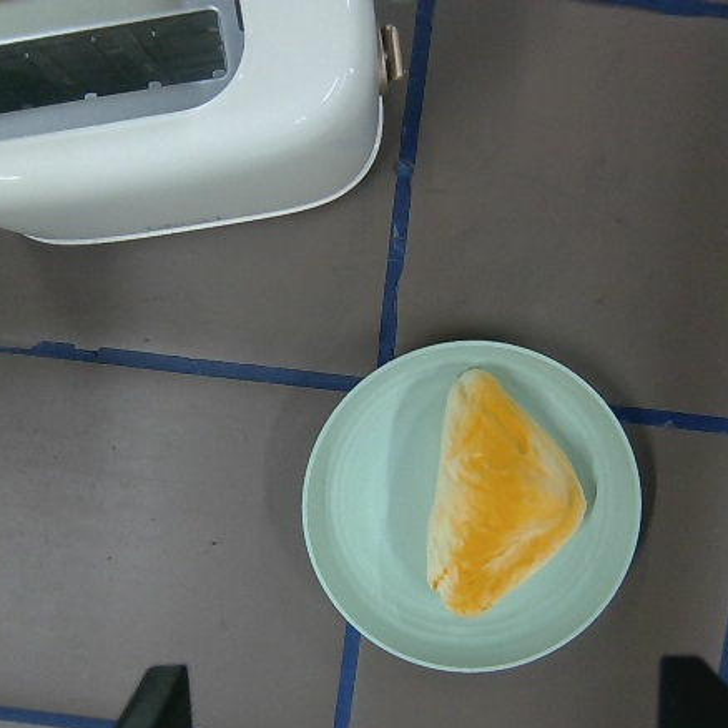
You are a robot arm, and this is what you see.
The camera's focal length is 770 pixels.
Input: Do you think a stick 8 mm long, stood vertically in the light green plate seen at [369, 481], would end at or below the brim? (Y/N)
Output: Y
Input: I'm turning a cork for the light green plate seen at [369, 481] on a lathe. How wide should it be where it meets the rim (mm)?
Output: around 190 mm
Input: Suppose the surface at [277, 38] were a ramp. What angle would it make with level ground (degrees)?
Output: around 3°
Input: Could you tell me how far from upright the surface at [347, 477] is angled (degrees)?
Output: around 76°
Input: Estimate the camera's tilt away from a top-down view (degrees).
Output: around 4°
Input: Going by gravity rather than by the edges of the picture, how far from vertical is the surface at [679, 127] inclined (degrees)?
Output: around 90°
